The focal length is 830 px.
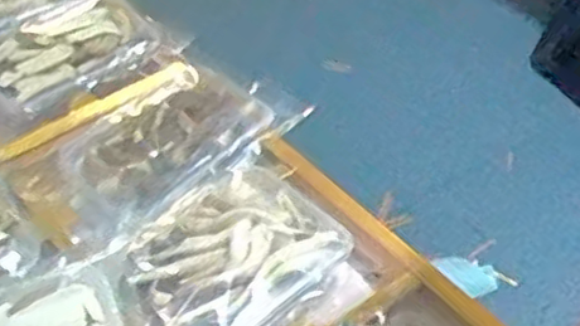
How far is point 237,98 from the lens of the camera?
0.683 m

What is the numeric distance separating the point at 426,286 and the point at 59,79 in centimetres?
37.9

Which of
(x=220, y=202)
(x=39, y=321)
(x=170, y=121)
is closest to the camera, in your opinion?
(x=39, y=321)

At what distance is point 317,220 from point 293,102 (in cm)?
12.7

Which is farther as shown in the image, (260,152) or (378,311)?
(260,152)

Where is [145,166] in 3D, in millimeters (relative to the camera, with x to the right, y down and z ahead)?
(-114, 3, 649)

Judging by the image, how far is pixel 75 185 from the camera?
0.660 meters

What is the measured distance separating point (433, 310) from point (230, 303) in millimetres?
132

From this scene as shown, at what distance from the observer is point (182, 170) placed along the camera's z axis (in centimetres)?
64.5

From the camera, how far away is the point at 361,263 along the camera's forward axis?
1.912 feet

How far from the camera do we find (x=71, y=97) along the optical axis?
28.24 inches

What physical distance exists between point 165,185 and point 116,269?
0.102 m

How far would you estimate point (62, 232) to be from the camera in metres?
0.617

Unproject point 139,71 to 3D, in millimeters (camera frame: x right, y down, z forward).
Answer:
(-135, -83, 739)

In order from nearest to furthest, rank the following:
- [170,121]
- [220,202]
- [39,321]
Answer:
[39,321], [220,202], [170,121]

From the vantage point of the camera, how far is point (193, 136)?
66.1cm

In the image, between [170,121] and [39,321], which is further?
[170,121]

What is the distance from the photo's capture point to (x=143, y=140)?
2.183ft

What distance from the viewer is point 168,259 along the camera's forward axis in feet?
1.859

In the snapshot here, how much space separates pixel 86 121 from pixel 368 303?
299 mm

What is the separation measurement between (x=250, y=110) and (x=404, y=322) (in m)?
0.228

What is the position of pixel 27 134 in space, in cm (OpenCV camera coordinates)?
(-22.3, -2.5, 69.1)

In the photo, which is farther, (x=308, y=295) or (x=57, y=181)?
(x=57, y=181)
